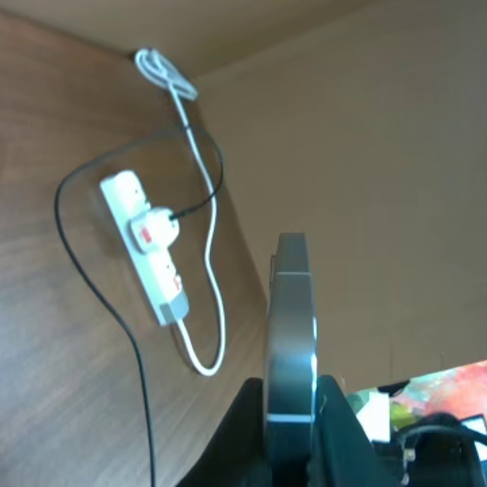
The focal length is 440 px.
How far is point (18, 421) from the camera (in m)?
0.34
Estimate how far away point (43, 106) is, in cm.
47.7
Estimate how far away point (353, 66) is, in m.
0.84
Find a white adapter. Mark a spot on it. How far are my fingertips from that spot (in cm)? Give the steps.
Where the fingertips would meet: at (284, 399), depth ≈ 9.5 cm
White adapter: at (148, 229), depth ≈ 52.2 cm
Forward = object depth − fingertip depth = 52.2 − 9.5 = 42.7 cm
Right of the fingertips ≈ -16.7 cm
Down from the fingertips ≈ -5.2 cm
Straight-line distance = √(forward² + right² + down²) = √(42.7² + (-16.7)² + (-5.2)²) = 46.1 cm
